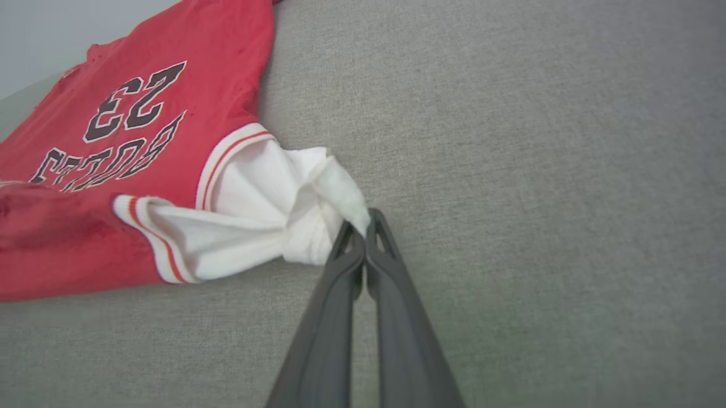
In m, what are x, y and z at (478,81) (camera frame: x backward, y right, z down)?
(-0.182, 0.077, -0.079)

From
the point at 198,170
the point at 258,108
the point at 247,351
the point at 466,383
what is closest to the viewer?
the point at 466,383

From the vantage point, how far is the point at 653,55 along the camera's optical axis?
0.553ft

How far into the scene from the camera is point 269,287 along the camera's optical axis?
0.152 metres

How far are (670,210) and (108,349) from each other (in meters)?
0.316

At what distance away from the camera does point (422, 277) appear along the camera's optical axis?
5.47 inches

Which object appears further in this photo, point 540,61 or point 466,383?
point 540,61

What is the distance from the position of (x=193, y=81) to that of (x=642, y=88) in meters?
0.331

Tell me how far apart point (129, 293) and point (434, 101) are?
231 millimetres

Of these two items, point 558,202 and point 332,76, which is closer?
point 558,202

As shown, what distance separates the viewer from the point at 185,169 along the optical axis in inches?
7.14

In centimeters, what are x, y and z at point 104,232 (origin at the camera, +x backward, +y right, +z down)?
(-17.0, -16.5, 2.0)

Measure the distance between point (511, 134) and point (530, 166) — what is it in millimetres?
23

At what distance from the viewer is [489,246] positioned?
0.138 metres

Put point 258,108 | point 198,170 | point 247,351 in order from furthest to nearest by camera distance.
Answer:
point 258,108
point 198,170
point 247,351

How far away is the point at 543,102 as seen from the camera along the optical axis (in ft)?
0.544

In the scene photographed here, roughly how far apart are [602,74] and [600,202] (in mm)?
92

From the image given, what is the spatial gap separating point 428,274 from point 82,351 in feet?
0.709

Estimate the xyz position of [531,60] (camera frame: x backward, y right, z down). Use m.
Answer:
(-0.183, 0.114, -0.095)

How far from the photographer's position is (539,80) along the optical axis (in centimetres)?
17.4

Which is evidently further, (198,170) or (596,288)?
(198,170)

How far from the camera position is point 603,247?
0.128 meters

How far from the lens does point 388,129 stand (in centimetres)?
17.8
